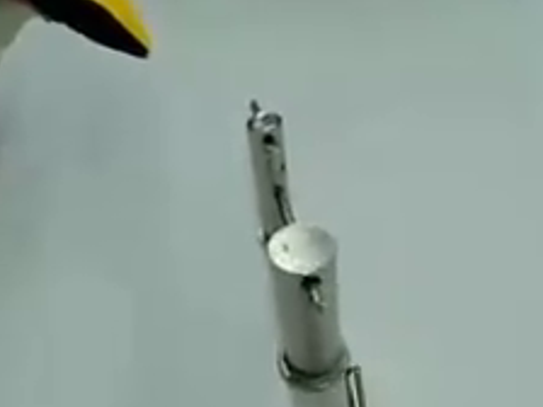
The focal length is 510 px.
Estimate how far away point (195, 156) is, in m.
0.280
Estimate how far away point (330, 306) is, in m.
0.153
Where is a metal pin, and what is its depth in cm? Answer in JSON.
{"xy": [299, 253], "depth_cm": 14.2}
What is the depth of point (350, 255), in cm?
23.0
